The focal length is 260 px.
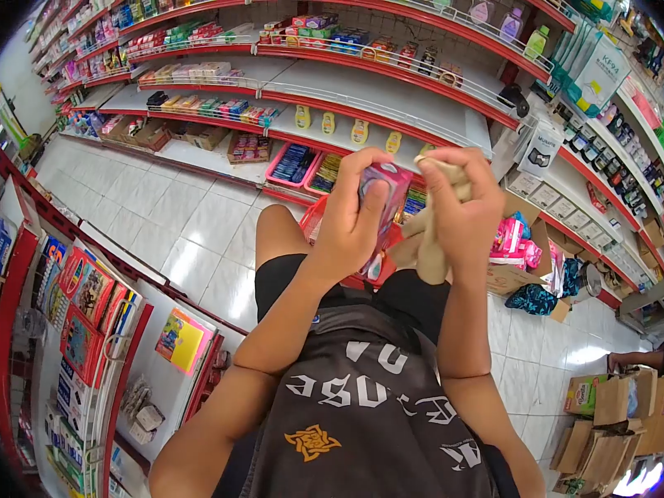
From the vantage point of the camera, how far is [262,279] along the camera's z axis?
1.997 ft

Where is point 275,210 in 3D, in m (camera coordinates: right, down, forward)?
(-0.156, -0.105, 0.683)

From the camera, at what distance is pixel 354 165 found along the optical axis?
207 millimetres

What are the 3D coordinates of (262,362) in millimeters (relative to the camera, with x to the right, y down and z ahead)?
(-97, 158, 320)

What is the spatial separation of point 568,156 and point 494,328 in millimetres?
910

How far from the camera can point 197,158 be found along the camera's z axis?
1.216m

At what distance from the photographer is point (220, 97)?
39.08 inches

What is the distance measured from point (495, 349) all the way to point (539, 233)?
62.7 centimetres

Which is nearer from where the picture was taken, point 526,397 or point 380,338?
point 380,338

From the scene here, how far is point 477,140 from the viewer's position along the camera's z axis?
0.730 meters

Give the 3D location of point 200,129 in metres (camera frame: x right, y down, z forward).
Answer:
(-0.783, -0.709, 1.243)

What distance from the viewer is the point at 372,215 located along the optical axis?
0.750 ft

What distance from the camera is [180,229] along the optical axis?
1163 millimetres

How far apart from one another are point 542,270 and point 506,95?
2.596 feet

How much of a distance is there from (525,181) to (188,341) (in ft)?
4.624

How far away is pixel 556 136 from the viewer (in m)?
0.564

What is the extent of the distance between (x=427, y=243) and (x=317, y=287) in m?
0.126

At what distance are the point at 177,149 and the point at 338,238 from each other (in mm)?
1526

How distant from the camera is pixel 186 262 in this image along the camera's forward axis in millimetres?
1083
